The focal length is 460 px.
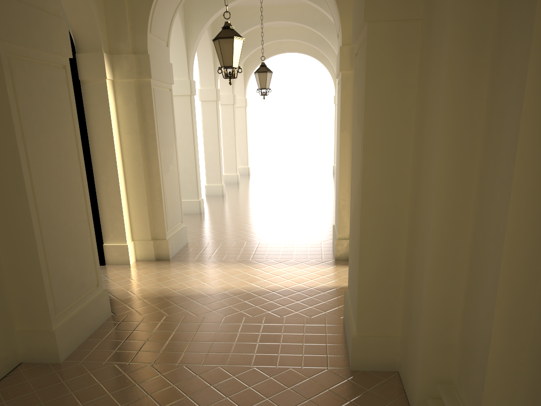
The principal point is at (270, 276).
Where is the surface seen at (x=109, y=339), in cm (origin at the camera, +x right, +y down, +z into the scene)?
(-217, 85, 625)

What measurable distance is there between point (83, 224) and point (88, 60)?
3.91 m

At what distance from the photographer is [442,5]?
11.4 feet

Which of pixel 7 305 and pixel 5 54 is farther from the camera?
pixel 7 305

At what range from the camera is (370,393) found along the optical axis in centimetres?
486

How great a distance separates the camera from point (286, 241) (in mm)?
11155

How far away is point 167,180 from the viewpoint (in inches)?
389

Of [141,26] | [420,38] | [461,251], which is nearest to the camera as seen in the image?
[461,251]

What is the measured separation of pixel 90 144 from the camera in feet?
29.3

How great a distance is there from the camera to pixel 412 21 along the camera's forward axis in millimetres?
4199

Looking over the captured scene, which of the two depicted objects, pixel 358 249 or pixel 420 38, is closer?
pixel 420 38

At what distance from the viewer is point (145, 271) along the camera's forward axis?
360 inches

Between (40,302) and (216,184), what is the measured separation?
13548 millimetres

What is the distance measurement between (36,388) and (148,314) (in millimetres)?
2151

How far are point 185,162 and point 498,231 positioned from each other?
12517 millimetres

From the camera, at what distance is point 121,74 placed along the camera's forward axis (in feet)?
28.6

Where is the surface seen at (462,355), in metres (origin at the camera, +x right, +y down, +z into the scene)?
(1.60, 0.66, 3.86)

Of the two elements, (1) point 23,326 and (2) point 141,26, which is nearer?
(1) point 23,326

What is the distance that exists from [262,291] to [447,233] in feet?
14.5

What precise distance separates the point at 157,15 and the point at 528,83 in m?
8.10

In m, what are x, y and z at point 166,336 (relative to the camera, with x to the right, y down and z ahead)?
(-1.42, 0.81, 6.30)

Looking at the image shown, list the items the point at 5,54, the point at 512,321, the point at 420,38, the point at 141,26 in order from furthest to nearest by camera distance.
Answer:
the point at 141,26
the point at 5,54
the point at 420,38
the point at 512,321

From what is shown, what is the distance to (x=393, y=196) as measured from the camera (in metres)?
4.71
